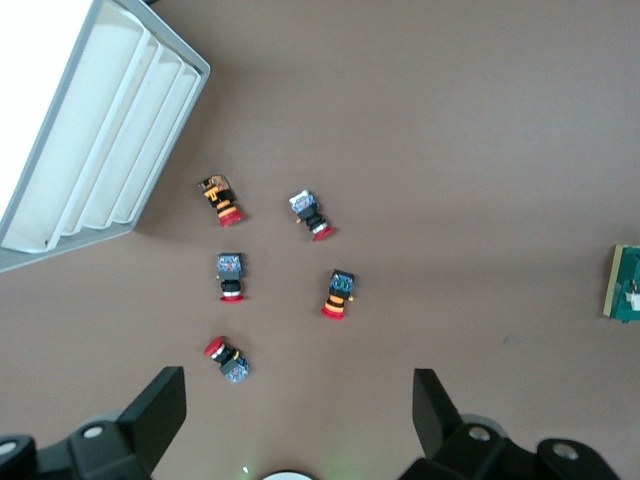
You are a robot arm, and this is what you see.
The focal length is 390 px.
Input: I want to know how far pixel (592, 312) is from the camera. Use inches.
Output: About 25.7 inches.
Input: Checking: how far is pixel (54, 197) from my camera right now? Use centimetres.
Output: About 39.9 centimetres.
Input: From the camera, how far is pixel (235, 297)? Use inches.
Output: About 24.6 inches.
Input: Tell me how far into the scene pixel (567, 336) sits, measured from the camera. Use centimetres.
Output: About 66.1 centimetres.
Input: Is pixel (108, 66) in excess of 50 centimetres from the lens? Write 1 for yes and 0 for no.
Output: 0
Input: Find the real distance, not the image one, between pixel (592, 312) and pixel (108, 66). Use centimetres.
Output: About 77.8 centimetres.
